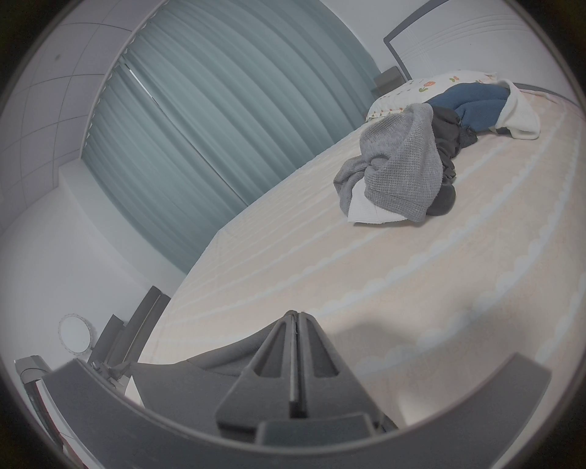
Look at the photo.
Q: The surface at (217, 164) — depth (centimetres)? No need to be exact. Just the number.
A: 138
Q: Determine whether the surface at (226, 303) is positioned at a distance of less than 72 cm from the camera. Yes or no?
A: Yes
Q: Check whether the surface at (366, 201) lies at a greater depth than the surface at (312, 230). Yes or no?
A: No
Q: closer one? the surface at (275, 275) / the surface at (422, 213)
A: surface at (422, 213)
Q: Say the depth of the surface at (270, 125). (in centimetres) No need to be exact. Just the number.
A: 120
Q: Next, the distance between the surface at (312, 230) and the surface at (366, 201). (in centimetres) No need to be exact. Just the number.
A: 14
Q: Can you estimate how far the surface at (275, 275) is from the surface at (217, 164) (centimetres)? No need to be exact. Just the number.
A: 149
